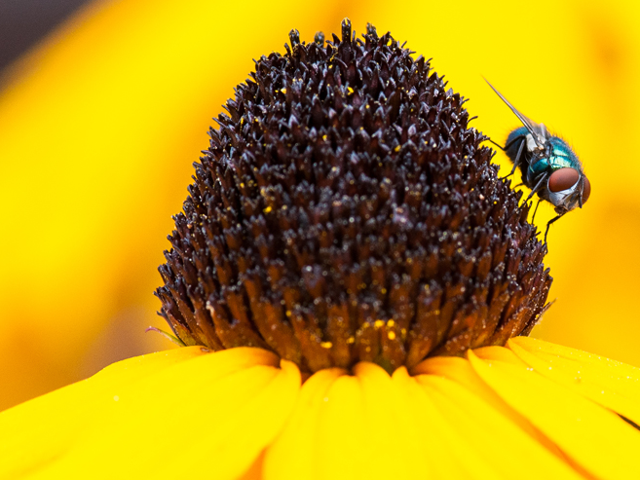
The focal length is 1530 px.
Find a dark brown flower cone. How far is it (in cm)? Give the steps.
Pixel: (349, 216)
Endpoints: (188, 191), (542, 248)
Size in pixels = sqrt((542 - 188)**2 + (248 - 191)**2) = 359 px
Physical size ~ 1.7 cm
Depth = focal length * physical size / size in pixels = 1530 * 1.7 / 359 = 7.2 cm
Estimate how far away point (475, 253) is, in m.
0.075
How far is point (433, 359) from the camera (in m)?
0.074
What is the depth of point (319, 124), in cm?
7.5
